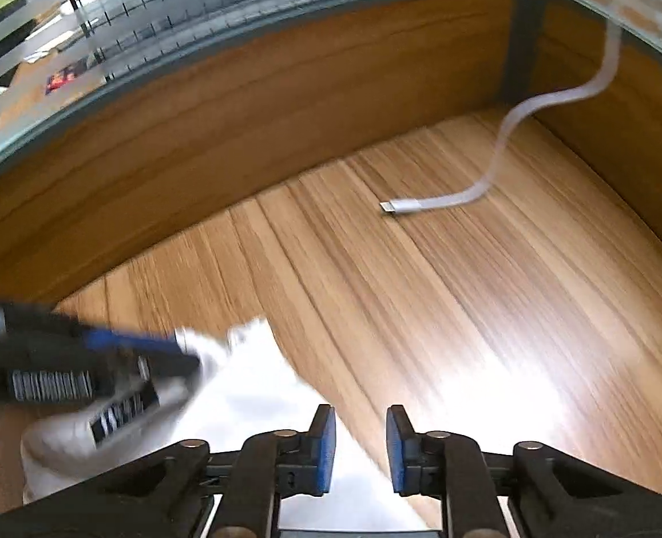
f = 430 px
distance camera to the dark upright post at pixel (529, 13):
26.5 centimeters.
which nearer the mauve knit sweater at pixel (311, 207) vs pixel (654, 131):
Mauve knit sweater not visible.
